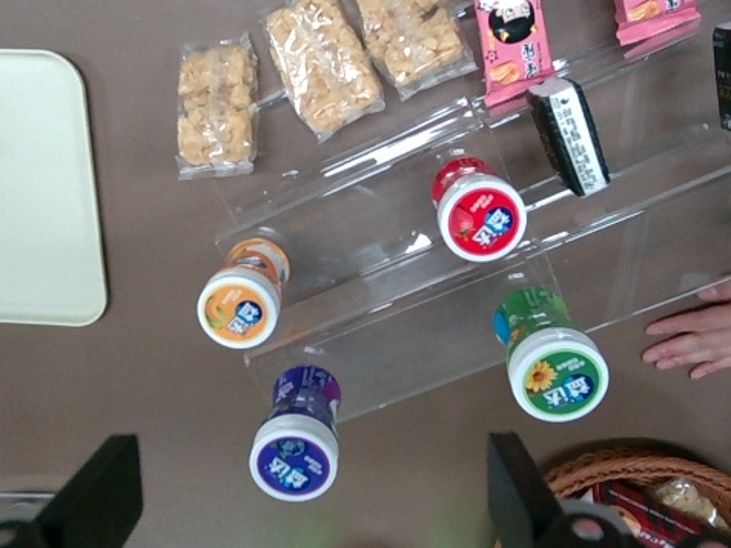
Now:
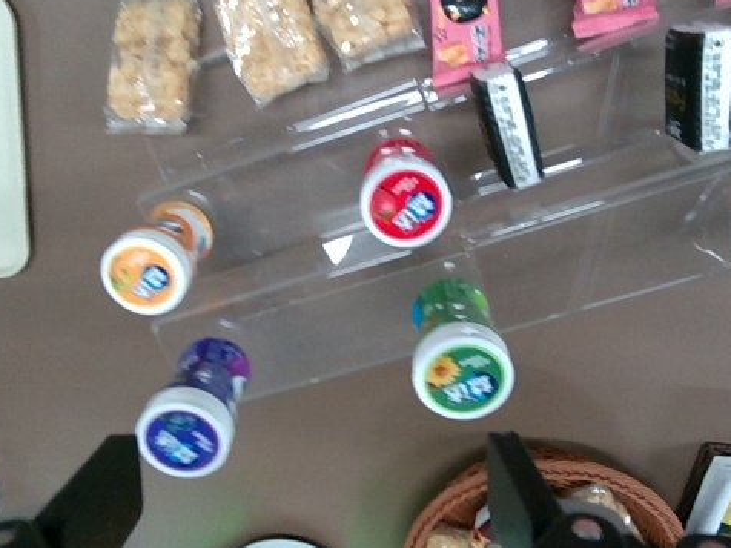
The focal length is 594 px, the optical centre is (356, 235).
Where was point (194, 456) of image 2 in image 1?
[304, 479]
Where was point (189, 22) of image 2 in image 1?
[247, 68]
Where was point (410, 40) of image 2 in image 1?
[462, 64]
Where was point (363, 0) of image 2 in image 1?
[413, 31]
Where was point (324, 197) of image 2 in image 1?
[386, 220]
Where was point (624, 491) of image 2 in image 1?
[708, 484]
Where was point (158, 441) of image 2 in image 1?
[272, 468]
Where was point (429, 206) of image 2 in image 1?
[505, 220]
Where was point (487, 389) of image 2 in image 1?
[584, 389]
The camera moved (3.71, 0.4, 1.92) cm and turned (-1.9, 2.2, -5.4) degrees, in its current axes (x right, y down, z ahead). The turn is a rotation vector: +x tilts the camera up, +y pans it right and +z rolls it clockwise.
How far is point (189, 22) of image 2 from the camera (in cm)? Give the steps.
Match in image 1: (247, 68)
Lens distortion: small
Without the rotation = (247, 68) rotated by (1.9, -2.2, 5.4) degrees = (240, 34)
Parallax in x = 240 − 189 = 51 px
Pixels from centre = 240 − 356 = -116 px
Depth = (focal length × move right − pixels from centre × move ahead) / parallax = (594 × 3.71 − (-116) × 1.92) / 51 = (2203.74 − (-222.72)) / 51 = 2426.46 / 51 = 47.6 cm
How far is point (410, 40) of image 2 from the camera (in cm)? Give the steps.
Match in image 1: (462, 64)
Lens distortion: small
Without the rotation = (462, 64) rotated by (1.9, -2.2, 5.4) degrees = (456, 53)
Parallax in x = 456 − 410 = 46 px
Pixels from centre = 456 − 356 = 100 px
Depth = (focal length × move right − pixels from centre × move ahead) / parallax = (594 × 3.71 − 100 × 1.92) / 46 = (2203.74 − 192) / 46 = 2011.74 / 46 = 43.7 cm
